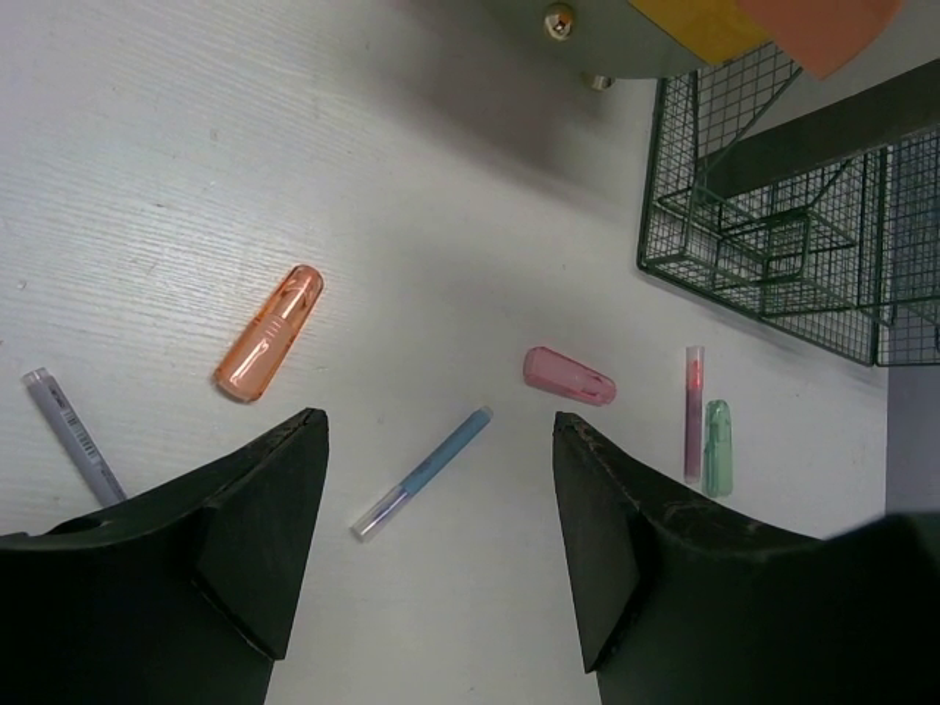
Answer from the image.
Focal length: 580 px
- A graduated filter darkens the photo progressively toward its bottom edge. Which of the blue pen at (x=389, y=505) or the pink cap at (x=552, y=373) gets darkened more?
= the blue pen
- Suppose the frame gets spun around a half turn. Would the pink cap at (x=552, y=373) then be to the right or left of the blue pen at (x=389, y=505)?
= left
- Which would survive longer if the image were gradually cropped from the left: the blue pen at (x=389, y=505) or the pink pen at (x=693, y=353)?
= the pink pen
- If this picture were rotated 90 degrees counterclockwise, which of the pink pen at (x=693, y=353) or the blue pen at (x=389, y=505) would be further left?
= the pink pen
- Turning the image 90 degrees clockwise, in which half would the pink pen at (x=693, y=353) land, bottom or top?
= bottom
